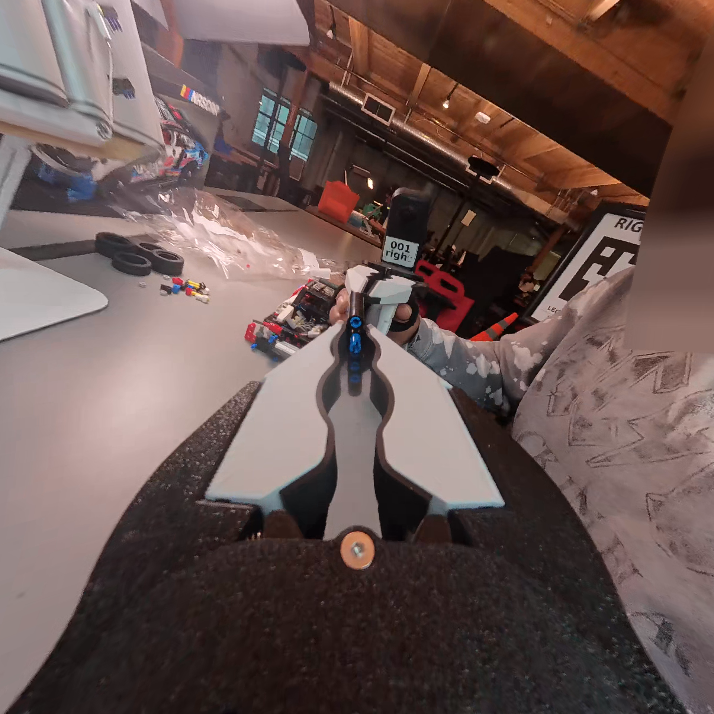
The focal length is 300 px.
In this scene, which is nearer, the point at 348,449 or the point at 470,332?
the point at 348,449

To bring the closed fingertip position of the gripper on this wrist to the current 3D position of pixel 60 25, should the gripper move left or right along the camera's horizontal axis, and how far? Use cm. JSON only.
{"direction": "left", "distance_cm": 20.9}

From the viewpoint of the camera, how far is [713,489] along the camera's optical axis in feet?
0.613

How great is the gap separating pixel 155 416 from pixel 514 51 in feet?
15.471

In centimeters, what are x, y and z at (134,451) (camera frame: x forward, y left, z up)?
(20.9, 15.5, -6.6)

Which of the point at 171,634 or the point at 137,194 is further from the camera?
the point at 137,194

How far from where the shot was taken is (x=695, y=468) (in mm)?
199

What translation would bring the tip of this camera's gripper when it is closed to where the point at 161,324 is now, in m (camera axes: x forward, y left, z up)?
(0.186, 0.221, 0.023)

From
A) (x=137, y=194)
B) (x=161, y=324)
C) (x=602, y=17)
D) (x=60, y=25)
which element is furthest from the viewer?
(x=602, y=17)

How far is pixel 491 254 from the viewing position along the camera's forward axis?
1515mm

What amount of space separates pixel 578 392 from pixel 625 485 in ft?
0.335

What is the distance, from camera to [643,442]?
0.235 metres

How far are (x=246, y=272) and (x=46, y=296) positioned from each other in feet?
0.977

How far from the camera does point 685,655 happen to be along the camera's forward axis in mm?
177

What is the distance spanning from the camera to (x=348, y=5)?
3404mm

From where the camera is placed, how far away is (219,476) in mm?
68

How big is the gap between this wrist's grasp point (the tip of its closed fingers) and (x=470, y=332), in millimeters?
3299

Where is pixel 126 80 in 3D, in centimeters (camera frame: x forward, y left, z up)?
(27.6, 21.2, 25.4)

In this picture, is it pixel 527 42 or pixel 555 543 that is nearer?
pixel 555 543

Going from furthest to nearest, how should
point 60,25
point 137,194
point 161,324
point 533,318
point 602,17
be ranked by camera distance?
point 602,17 → point 533,318 → point 137,194 → point 161,324 → point 60,25

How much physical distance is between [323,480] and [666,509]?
0.874 ft

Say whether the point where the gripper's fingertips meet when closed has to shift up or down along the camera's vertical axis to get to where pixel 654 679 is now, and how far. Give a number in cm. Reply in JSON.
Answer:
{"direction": "down", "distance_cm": 5.9}

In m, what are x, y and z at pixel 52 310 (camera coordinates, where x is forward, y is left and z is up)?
(0.280, 0.284, 0.044)

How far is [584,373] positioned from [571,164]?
6.543 metres

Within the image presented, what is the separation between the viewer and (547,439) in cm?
31.7

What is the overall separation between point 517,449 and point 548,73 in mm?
4766

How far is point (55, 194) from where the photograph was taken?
1.431 ft
